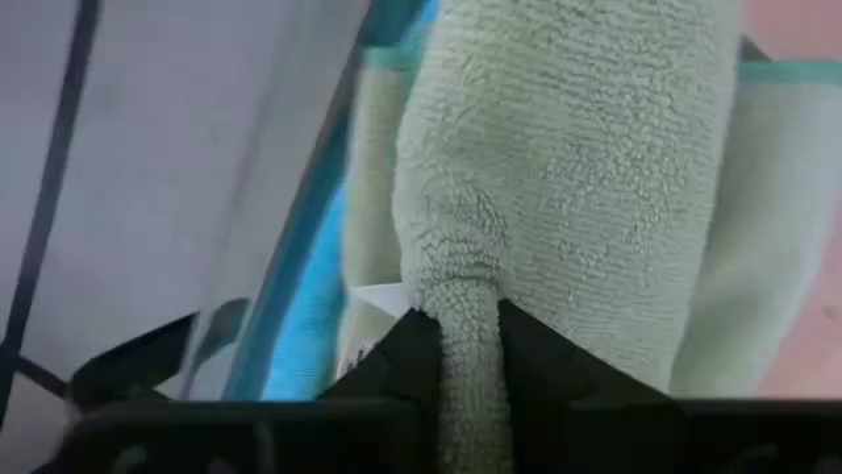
In the direction the gripper is pointing, how far off is the bright blue towel at [300, 331]? No need to be exact.
=> about 5 centimetres
Does the bright blue towel at [300, 331] lie left or right of the jaws?
=> left
